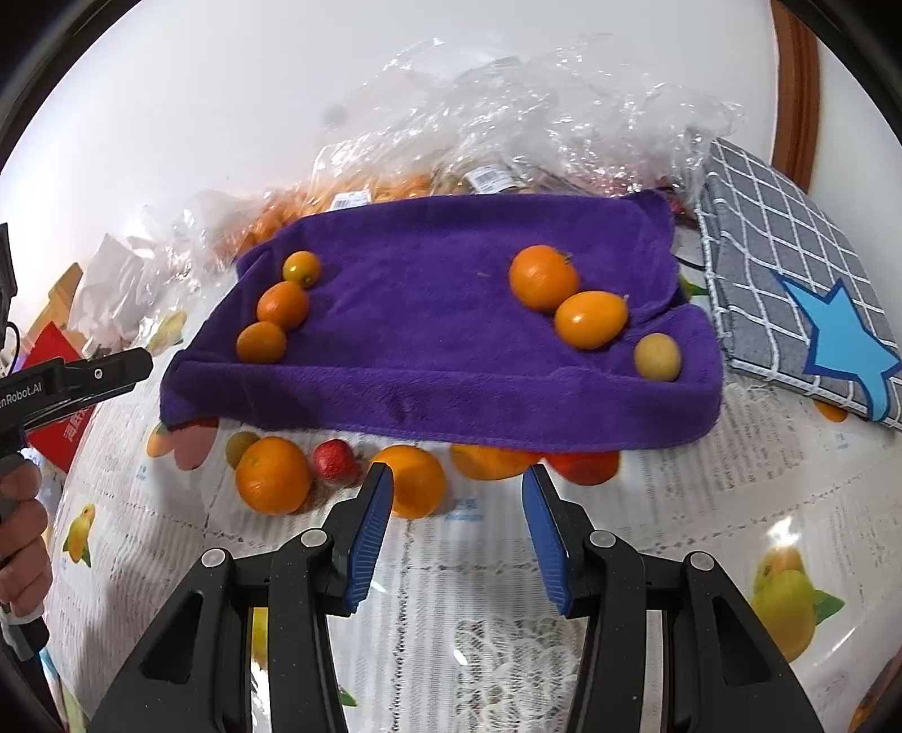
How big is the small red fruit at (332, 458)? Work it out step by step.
Physical size ≈ 2.0 cm
Endpoints: (326, 441), (342, 481)
Apparent size = √((342 - 326)² + (481 - 441)²) = 43 px
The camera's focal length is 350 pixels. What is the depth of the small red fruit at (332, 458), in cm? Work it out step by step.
Depth = focal length · physical size / apparent size = 350 · 2.0 / 43 = 16.3 cm
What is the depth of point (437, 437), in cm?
16.6
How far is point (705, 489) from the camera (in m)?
0.130
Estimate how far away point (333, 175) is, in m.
0.347
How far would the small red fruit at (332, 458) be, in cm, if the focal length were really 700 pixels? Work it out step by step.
Depth = focal length · physical size / apparent size = 700 · 2.0 / 43 = 32.6 cm
